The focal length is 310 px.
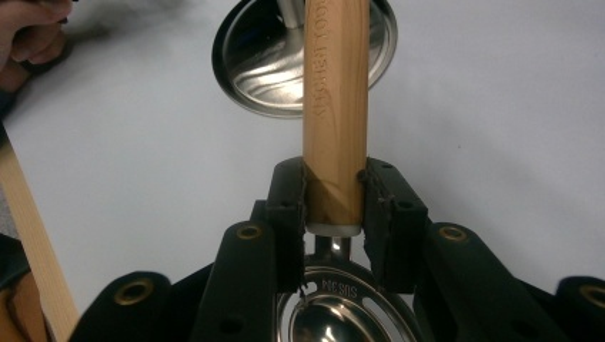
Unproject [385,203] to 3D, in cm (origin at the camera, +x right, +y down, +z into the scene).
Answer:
(2.1, 0.8, 7.9)

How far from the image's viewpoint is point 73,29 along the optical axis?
1.001 feet

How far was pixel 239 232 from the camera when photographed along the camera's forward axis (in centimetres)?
7.2

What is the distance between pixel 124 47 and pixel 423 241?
311mm

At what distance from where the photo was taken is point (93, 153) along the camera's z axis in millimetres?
243

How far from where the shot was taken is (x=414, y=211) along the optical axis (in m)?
0.07

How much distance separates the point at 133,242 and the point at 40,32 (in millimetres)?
193

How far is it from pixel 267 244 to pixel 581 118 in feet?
0.71

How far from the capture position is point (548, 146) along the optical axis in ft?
0.60

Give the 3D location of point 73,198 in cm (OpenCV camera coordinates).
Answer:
(-17.1, 2.1, 23.0)

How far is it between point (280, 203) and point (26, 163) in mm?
281

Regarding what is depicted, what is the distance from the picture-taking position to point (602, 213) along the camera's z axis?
166 mm

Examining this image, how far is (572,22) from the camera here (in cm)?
21.1

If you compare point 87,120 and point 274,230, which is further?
point 87,120

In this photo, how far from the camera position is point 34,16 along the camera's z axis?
227mm

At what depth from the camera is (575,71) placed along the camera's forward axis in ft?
0.65

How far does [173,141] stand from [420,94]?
181 millimetres

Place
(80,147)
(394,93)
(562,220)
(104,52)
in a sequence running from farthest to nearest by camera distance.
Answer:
(104,52)
(80,147)
(394,93)
(562,220)

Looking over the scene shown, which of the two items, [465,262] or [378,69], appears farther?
[378,69]

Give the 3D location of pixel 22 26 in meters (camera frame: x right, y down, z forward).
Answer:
(-0.209, -0.108, 0.230)

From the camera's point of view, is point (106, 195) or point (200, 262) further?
point (106, 195)

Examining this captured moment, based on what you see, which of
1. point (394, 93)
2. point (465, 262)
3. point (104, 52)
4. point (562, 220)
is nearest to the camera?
point (465, 262)
